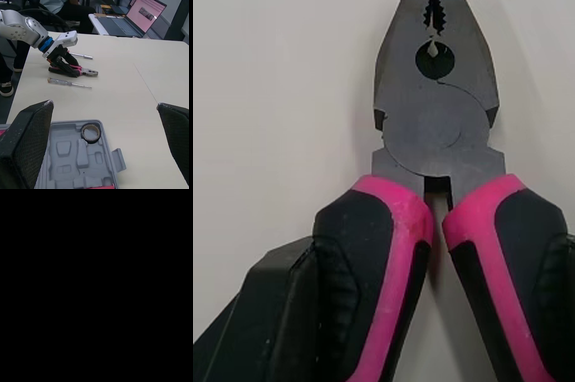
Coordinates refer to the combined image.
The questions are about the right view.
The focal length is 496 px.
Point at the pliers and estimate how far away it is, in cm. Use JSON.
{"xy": [436, 90], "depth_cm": 10.1}
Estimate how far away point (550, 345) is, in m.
0.08
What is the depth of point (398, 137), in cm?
9.7
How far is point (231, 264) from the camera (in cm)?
10.9
